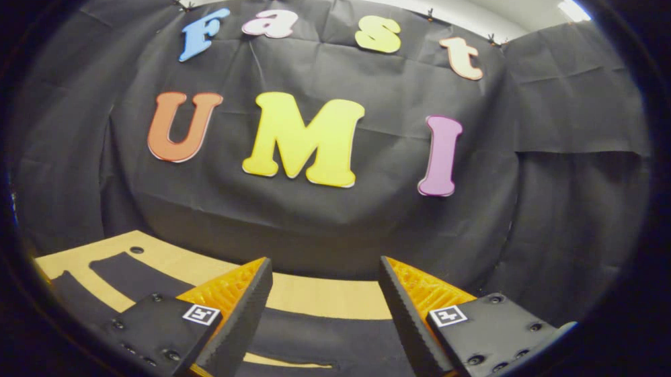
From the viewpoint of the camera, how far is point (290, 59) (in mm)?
607

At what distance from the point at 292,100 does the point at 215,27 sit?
23.27 inches

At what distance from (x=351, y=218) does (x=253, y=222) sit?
11.92 inches

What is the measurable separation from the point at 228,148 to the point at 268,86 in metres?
0.264

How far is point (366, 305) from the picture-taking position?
20.82 inches

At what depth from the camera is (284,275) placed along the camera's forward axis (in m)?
0.656

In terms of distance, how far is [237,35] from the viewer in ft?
1.896

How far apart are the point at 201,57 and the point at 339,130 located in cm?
64.8

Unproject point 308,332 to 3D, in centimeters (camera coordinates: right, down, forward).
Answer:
(-5.3, 35.8, 36.8)

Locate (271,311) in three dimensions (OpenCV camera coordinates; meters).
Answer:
(-0.149, 0.344, 0.429)

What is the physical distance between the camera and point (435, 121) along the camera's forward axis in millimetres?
644

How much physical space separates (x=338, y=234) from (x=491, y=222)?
65.0cm

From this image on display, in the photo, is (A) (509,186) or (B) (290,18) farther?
(A) (509,186)

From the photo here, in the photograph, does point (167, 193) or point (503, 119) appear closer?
point (167, 193)

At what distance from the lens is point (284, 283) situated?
23.62 inches

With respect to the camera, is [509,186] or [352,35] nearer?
[352,35]

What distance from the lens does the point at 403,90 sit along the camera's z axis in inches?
25.03

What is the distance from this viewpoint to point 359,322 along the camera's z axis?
0.437m

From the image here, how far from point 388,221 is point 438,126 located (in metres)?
0.398

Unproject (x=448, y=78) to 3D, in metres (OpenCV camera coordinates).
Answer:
(0.445, -0.468, 0.643)

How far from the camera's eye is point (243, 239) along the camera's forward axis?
634 mm
